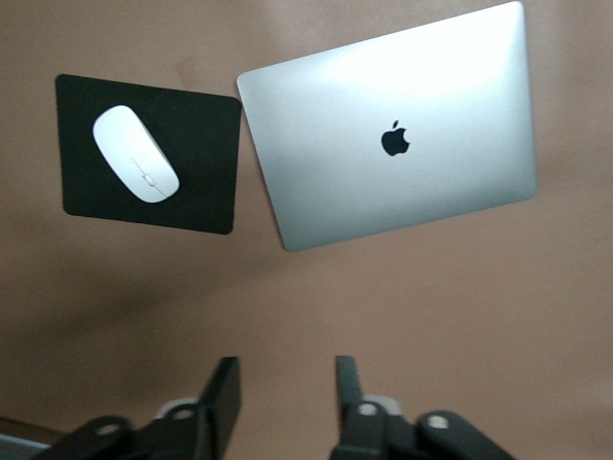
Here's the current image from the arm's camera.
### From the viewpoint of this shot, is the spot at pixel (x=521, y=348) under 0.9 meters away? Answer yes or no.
Yes.

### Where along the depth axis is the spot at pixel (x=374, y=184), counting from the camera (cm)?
Roughly 45.7 centimeters.

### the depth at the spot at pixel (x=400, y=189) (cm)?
Roughly 45.8 centimeters.

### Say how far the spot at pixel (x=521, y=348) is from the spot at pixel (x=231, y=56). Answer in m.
Roughly 0.519 meters.

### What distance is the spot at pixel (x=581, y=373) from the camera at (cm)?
Roughly 54.3 centimeters.

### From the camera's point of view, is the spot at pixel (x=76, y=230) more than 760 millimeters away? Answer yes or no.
No.

